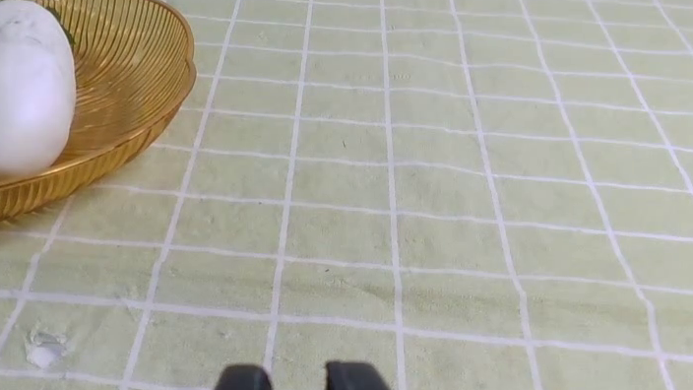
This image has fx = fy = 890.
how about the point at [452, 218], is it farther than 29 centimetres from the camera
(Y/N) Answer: Y
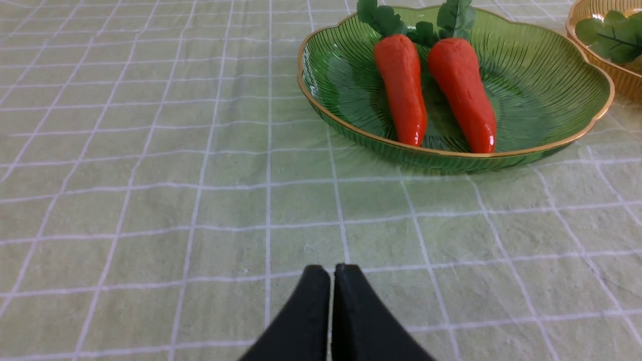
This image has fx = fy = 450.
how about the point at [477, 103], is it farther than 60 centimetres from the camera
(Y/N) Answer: N
